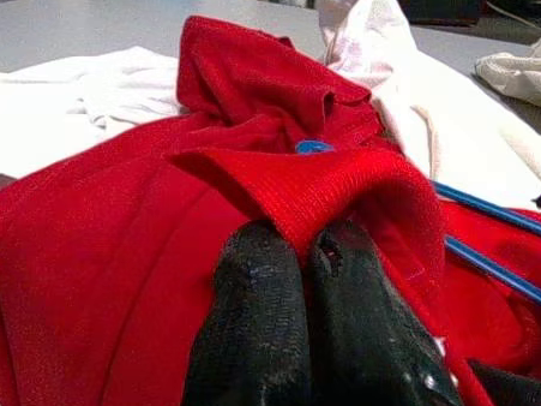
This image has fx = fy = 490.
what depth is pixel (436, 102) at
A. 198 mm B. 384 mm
B

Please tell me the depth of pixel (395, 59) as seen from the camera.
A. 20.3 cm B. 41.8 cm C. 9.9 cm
B

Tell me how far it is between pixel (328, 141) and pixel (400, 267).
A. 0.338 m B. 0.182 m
B

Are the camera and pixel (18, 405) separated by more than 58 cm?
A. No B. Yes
A

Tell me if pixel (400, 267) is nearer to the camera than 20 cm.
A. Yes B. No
A

